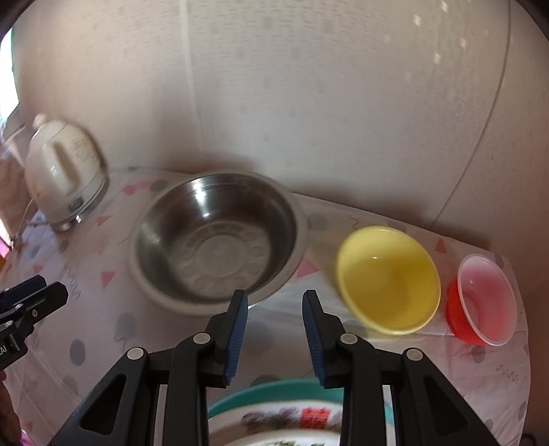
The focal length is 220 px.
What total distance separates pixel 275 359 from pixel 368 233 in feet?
0.49

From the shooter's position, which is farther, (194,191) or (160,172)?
(160,172)

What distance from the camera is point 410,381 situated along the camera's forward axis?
0.163 ft

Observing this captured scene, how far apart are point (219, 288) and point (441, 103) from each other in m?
0.33

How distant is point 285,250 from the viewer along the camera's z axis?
207 millimetres

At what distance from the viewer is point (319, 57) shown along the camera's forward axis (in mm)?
187

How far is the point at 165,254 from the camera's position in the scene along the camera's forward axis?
22.1cm

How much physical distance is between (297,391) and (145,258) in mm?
180

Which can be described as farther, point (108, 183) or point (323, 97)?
point (108, 183)

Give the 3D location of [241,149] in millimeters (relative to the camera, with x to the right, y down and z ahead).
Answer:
(-46, -102, 298)

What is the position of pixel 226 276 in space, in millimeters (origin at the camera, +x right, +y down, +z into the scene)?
(-50, 55, 221)

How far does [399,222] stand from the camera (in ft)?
0.94

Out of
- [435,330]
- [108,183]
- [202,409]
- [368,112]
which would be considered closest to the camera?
[202,409]

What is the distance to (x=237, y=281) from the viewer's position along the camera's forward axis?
0.22m

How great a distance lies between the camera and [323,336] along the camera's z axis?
0.265 feet

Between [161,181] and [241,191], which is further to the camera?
[161,181]

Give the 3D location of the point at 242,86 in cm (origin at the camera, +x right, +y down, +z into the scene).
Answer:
(-3.8, -16.3, 22.9)

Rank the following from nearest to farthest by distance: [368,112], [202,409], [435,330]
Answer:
[202,409] < [435,330] < [368,112]

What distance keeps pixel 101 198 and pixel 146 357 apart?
363 mm

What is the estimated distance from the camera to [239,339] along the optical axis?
0.278 feet

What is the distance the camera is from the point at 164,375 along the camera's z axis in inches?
2.32

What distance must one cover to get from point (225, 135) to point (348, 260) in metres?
0.22
